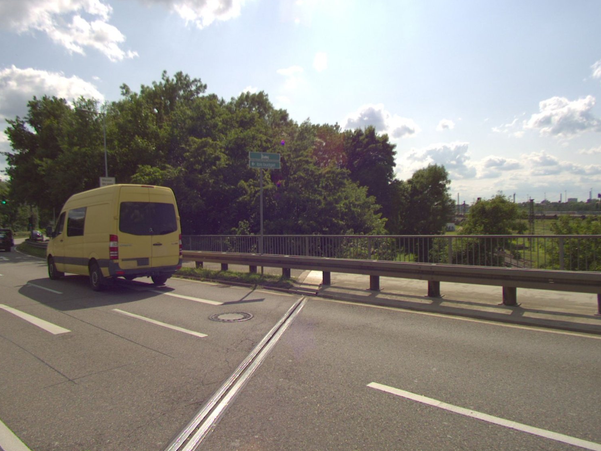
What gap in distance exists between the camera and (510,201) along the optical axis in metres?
38.5

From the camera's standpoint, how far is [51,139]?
30.9 metres

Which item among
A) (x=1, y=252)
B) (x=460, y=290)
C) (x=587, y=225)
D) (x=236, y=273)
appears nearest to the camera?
(x=460, y=290)

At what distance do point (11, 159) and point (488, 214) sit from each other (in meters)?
43.1

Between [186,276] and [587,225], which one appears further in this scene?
[587,225]

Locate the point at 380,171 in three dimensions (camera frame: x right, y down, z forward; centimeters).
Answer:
(994, -656, 5102)

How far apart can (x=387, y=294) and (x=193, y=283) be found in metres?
5.89

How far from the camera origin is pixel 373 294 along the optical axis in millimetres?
8722

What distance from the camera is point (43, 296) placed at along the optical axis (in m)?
9.45

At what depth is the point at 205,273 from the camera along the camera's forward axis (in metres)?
12.7

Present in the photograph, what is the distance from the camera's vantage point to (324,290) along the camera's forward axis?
31.4ft

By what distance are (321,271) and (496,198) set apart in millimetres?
34670

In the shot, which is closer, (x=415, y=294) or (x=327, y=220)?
(x=415, y=294)

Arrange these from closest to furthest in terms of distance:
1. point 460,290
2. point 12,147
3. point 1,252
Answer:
point 460,290, point 1,252, point 12,147

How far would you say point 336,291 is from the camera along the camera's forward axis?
9.20 m

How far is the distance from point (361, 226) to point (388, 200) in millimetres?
21978

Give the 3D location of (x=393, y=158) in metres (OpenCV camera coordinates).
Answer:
(13.06, -9.27, 58.02)

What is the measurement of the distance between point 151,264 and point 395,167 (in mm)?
48273

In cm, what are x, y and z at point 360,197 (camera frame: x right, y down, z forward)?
(491, -220, 3333)

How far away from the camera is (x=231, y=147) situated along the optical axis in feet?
75.9

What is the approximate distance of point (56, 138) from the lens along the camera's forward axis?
31243mm

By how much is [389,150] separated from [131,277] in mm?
49659

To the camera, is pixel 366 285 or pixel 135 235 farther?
pixel 366 285
